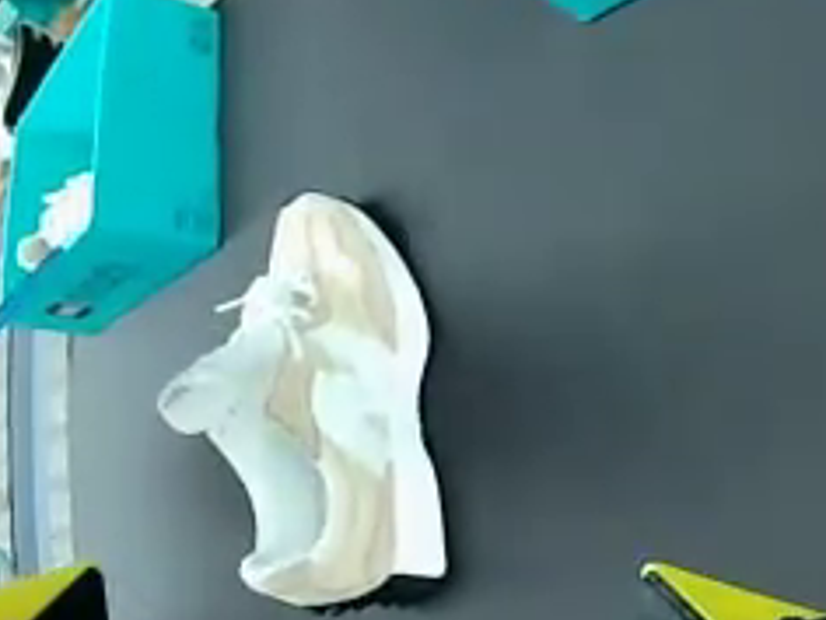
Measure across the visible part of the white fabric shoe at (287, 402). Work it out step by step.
True size ≈ 16.2 cm
Edges: (163, 412), (417, 392)
Size in pixels = √((417 − 163)² + (412 − 392)²) = 255 px
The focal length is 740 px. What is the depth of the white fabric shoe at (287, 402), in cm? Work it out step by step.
Distance = focal length × true size / size in pixels = 740 × 16.2 / 255 = 47.0 cm
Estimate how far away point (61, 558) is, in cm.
102.5
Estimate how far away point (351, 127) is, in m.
0.579
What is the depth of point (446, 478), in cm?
46.1
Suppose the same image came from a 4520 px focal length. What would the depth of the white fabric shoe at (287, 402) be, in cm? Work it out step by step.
Distance = focal length × true size / size in pixels = 4520 × 16.2 / 255 = 287.2 cm
